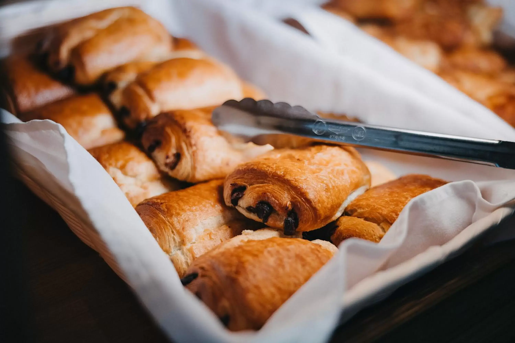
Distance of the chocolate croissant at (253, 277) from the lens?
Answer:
0.350 metres.
